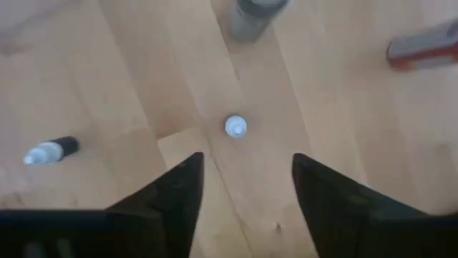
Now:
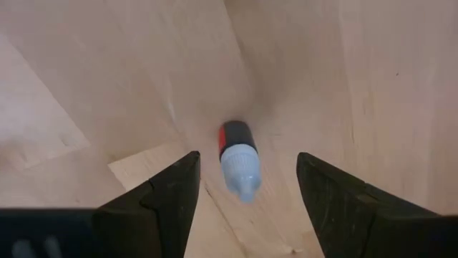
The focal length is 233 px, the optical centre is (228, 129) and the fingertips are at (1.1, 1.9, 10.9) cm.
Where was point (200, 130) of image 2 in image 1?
[212, 117]
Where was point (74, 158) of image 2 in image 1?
[137, 134]
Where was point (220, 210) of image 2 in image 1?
[224, 182]
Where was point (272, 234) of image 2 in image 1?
[262, 209]
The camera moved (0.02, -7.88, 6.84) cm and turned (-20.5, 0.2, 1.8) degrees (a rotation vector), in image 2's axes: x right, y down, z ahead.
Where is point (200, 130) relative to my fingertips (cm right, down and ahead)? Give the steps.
Same point in image 1: (212, 117)
Lens distortion: small
Without the rotation = (212, 117) rotated by (20.5, -0.2, -1.8) degrees = (208, 29)
Parallax in y = 29 − 130 = -101 px
Pixels from centre = 29 − 129 = -100 px
Depth = (focal length × move down − pixels from centre × move ahead) / parallax = (233 × (-7.88) − (-100) × 6.84) / (-101) = (-1836.04 − (-684)) / (-101) = -1152.04 / (-101) = 11.4 cm
Right of the camera = (x − centre x) × depth / focal length = (200 − 228) × 11.4 / 233 = -1.4 cm
Down from the camera = (y − centre y) × depth / focal length = (130 − 129) × 11.4 / 233 = 0.0 cm
Offset = (right, down, depth) − fingertips = (-1.4, 0.0, 11.4) − (1.1, 1.9, 10.9) = (-2.5, -1.9, 0.5) cm
If I closed now, would that point be between the fingertips? maybe
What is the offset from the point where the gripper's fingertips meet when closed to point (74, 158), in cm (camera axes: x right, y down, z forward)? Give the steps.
Same point in image 1: (137, 134)
Lens distortion: small
Without the rotation = (137, 134) rotated by (20.5, -0.2, -1.8) degrees = (130, 51)
Parallax in y = 51 − 158 = -107 px
Pixels from centre = 51 − 129 = -78 px
Depth = (focal length × move down − pixels from centre × move ahead) / parallax = (233 × (-7.88) − (-78) × 6.84) / (-107) = (-1836.04 − (-533.52)) / (-107) = -1302.52 / (-107) = 12.2 cm
Right of the camera ≈ -8.2 cm
Down from the camera ≈ 1.6 cm
Offset = (right, down, depth) − fingertips = (-8.2, 1.6, 12.2) − (1.1, 1.9, 10.9) = (-9.3, -0.3, 1.3) cm
If I closed now, would that point be between the fingertips? no
